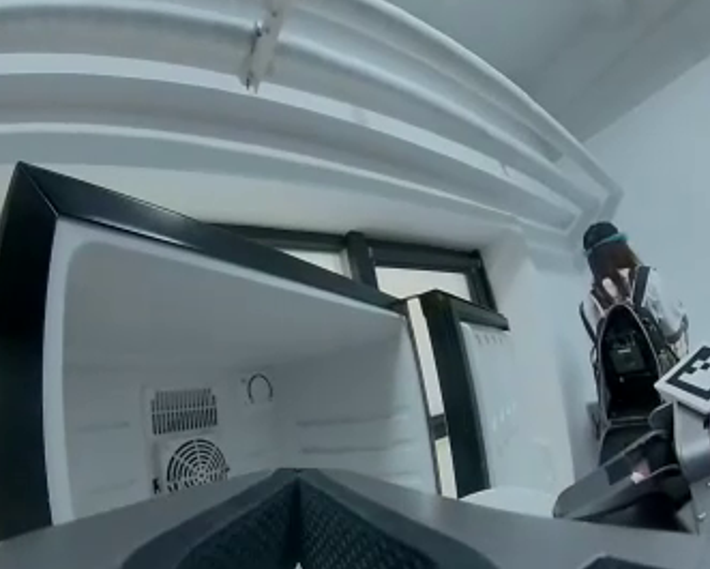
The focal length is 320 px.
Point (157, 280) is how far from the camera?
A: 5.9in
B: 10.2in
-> A: 5.9in
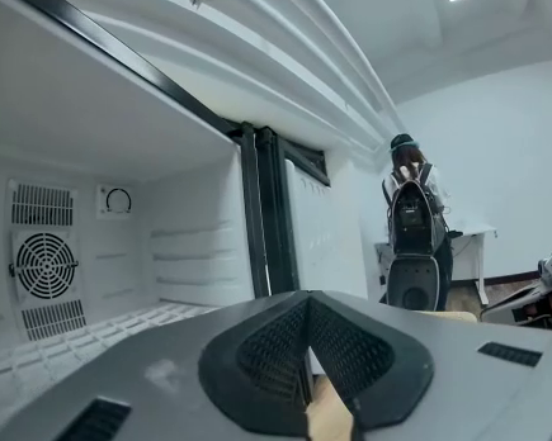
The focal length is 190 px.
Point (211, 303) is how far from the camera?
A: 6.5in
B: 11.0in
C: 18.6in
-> B: 11.0in
